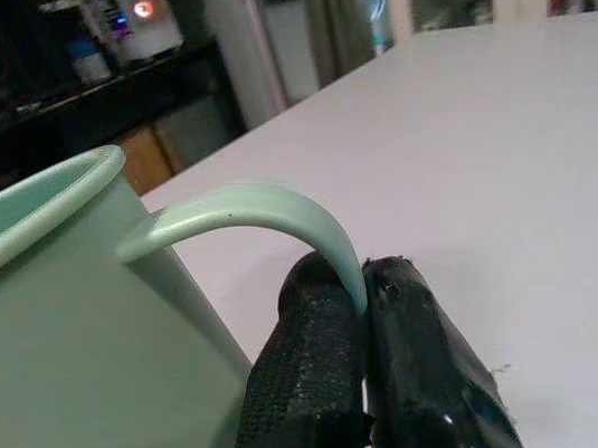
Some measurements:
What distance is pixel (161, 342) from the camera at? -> About 3.4 inches.
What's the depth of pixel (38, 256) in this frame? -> About 2.8 inches.
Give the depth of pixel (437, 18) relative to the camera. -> About 45.9 inches.
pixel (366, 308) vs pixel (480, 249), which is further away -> Pixel (480, 249).
